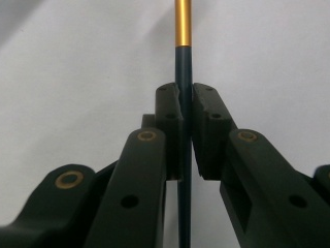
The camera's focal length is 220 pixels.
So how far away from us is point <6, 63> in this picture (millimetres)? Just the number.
132
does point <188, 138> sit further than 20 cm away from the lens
no
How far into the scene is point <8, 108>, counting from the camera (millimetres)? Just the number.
130
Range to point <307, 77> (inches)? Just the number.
5.5
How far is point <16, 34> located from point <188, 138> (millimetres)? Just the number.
119
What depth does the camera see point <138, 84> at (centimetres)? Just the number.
13.5
